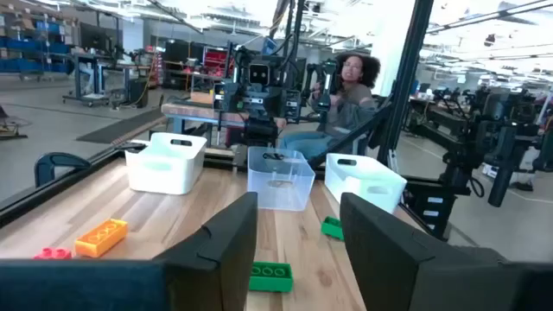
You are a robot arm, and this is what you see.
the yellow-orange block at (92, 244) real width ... 3.6 cm.
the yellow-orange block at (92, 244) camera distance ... 36.4 cm.
